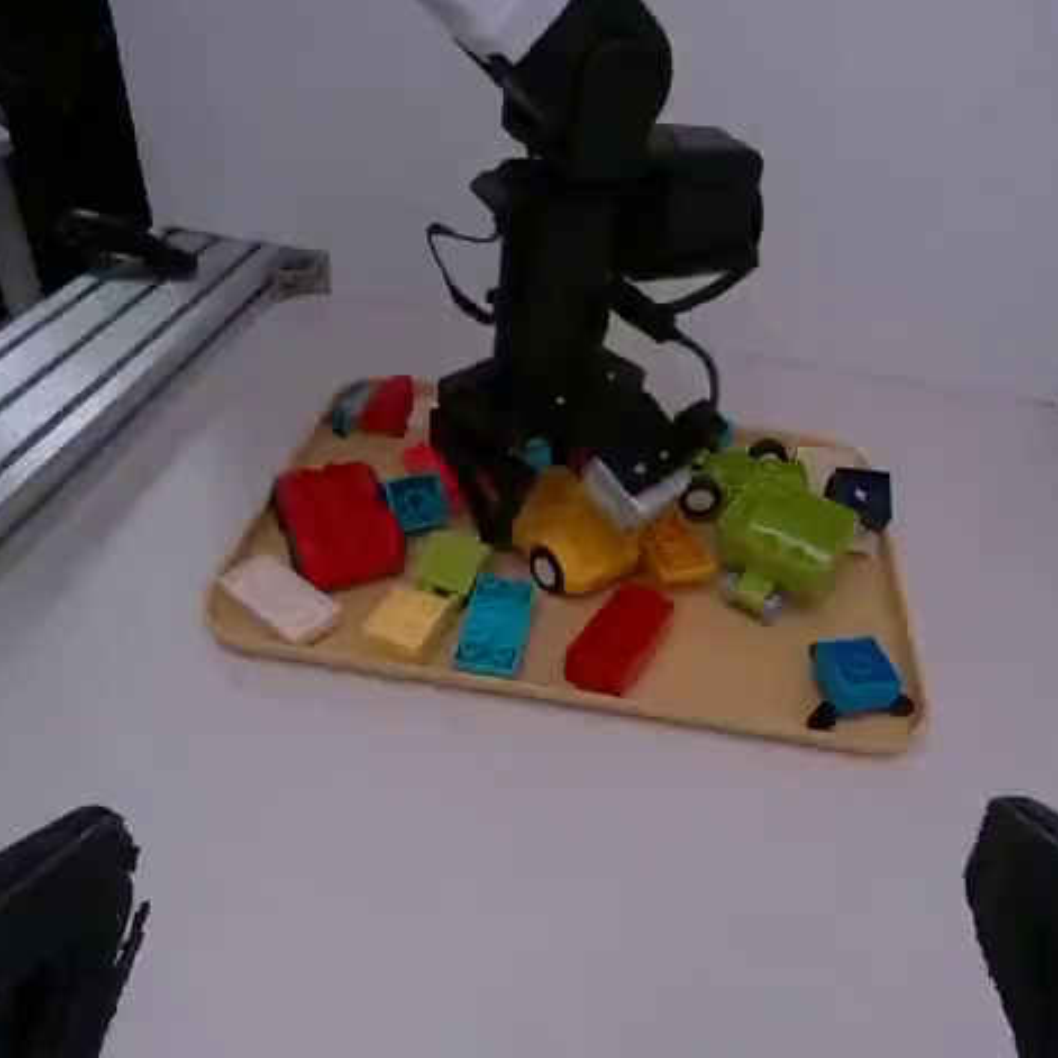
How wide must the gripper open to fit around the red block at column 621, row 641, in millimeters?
35 mm
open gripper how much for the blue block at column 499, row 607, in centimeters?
3.2 cm
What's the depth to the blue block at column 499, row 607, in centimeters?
46.1 cm
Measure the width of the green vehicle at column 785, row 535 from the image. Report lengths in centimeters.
6.7 cm
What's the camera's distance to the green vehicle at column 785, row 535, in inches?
19.5 in
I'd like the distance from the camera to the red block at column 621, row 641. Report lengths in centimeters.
44.6 cm
